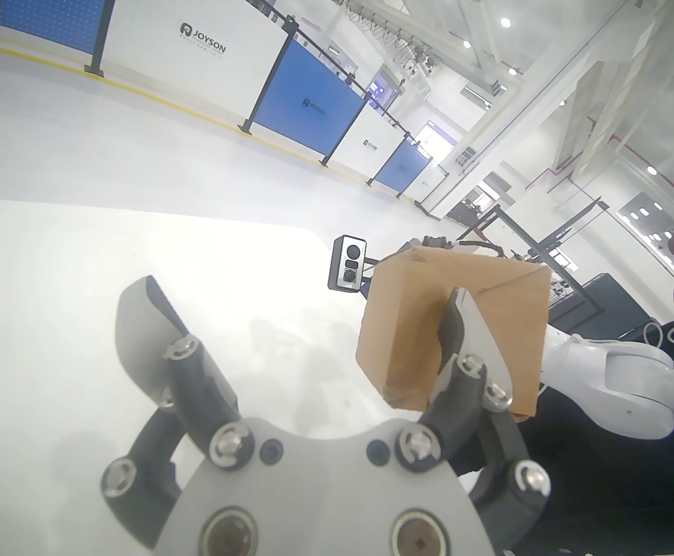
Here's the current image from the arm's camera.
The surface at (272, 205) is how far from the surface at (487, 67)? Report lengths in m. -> about 5.501 metres
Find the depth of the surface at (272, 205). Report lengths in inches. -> about 89.6 inches
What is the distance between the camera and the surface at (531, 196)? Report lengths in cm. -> about 590.9 centimetres
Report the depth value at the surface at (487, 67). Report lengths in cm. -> about 458.3 centimetres
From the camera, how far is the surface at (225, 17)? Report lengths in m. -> about 2.083 metres
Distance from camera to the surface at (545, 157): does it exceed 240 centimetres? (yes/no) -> yes
